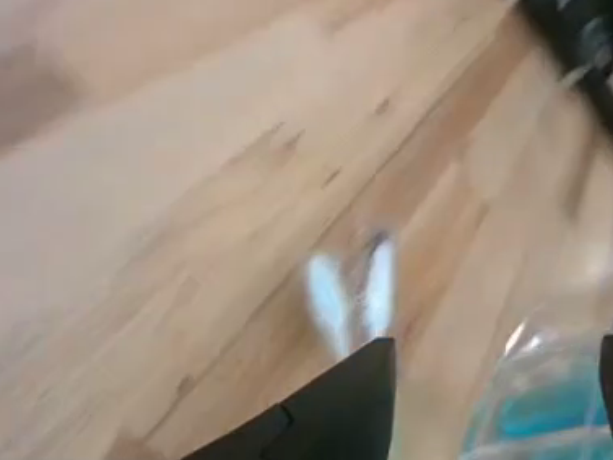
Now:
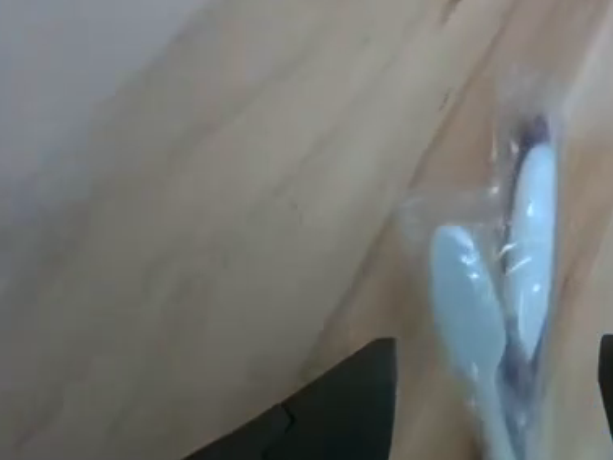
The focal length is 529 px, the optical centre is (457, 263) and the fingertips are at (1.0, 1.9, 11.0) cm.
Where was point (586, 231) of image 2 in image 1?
[423, 303]
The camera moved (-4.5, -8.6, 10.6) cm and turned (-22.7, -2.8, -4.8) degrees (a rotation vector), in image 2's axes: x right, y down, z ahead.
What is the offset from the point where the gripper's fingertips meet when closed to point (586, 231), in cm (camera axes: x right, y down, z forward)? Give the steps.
In image 1: (423, 303)
Lens distortion: small
Corrected for the turn = (423, 303) rotated by (22.7, 2.8, 4.8) degrees = (454, 86)
Disparity in y = 86 - 231 = -145 px
Pixels from centre = 86 - 263 = -177 px
Depth = (focal length * move down - pixels from centre * move ahead) / disparity = (529 * (-8.6) - (-177) * 10.6) / (-145) = (-4549.4 - (-1876.2)) / (-145) = -2673.2 / (-145) = 18.4 cm
Right of the camera = (x - centre x) * depth / focal length = (586 - 457) * 18.4 / 529 = 4.5 cm
Down from the camera = (y - centre y) * depth / focal length = (231 - 263) * 18.4 / 529 = -1.1 cm
From the fingertips = (right, down, depth) - fingertips = (4.5, -1.1, 18.4) - (1.0, 1.9, 11.0) = (3.5, -3.0, 7.4) cm
If I closed now, would that point be between the fingertips? no
